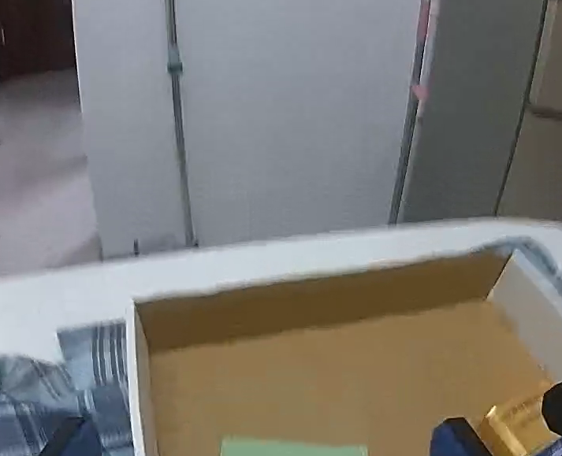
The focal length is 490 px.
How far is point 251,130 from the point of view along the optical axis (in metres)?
1.301

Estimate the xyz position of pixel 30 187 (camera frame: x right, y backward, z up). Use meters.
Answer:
(-1.122, -1.977, 0.209)

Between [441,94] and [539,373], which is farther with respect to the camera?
[441,94]

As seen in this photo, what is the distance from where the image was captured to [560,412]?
5.63 inches

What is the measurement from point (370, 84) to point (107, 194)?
31.32 inches

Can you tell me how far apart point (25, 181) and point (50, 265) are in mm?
724

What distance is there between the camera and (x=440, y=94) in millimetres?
1251

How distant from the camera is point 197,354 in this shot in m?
0.252

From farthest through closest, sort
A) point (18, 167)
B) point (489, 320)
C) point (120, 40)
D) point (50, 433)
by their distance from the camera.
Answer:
point (18, 167) > point (120, 40) > point (489, 320) > point (50, 433)

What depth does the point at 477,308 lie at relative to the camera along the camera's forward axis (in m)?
0.303

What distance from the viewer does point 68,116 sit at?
2.707m

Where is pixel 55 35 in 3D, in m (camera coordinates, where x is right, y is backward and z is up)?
(-1.722, -3.286, 1.561)

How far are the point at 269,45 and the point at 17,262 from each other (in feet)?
3.699

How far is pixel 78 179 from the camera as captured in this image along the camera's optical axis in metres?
2.050

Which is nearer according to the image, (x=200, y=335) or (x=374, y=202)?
(x=200, y=335)

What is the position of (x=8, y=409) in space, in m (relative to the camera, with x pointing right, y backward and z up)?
(-0.124, -0.183, -0.079)

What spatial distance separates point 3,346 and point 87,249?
1454 mm

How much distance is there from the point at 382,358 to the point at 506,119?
0.885 meters

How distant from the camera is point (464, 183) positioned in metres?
1.166

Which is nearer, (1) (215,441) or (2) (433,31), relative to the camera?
(1) (215,441)

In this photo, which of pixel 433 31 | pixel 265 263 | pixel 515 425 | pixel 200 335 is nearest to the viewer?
pixel 515 425

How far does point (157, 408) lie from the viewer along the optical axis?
221 mm

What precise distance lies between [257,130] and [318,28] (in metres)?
0.323
